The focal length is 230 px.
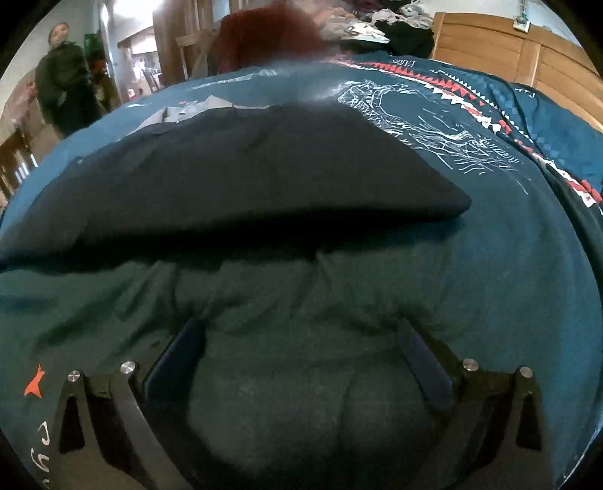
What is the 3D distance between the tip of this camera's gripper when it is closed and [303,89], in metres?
0.40

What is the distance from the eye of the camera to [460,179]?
0.13 meters

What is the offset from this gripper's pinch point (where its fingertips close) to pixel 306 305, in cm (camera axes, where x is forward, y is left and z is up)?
(-4.4, -0.3, 1.6)

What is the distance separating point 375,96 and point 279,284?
301 millimetres

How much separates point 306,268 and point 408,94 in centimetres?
32.2

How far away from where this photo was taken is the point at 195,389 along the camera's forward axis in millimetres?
67

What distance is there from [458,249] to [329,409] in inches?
3.71

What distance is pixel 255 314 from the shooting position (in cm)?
8.4

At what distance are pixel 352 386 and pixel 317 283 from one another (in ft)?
0.14

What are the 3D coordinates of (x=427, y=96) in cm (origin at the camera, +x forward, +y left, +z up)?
(24.5, -19.7, 23.2)

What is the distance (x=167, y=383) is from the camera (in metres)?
0.06

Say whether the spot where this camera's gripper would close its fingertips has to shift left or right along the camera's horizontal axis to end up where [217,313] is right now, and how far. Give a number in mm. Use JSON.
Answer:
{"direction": "left", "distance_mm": 33}

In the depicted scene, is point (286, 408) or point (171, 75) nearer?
point (286, 408)

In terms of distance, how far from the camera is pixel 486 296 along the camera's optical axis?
78mm

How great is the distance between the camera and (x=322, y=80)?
15.79 inches

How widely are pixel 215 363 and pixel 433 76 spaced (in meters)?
0.66

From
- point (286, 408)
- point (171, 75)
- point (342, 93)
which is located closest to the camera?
point (286, 408)

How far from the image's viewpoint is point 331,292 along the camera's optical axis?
86mm

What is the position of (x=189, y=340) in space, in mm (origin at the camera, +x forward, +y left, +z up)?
(77, 42, -35)

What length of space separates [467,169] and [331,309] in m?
0.15

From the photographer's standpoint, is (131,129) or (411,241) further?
(131,129)

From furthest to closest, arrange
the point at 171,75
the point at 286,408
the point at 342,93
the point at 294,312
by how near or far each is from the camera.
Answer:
1. the point at 171,75
2. the point at 342,93
3. the point at 294,312
4. the point at 286,408

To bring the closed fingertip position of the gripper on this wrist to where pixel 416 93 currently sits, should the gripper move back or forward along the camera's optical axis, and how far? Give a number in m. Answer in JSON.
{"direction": "forward", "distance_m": 0.123}

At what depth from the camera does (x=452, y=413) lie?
41 millimetres

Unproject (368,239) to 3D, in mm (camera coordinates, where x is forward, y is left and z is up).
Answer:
(99, -32, 5)

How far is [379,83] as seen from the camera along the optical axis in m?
0.30

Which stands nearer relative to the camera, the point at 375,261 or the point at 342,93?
the point at 375,261
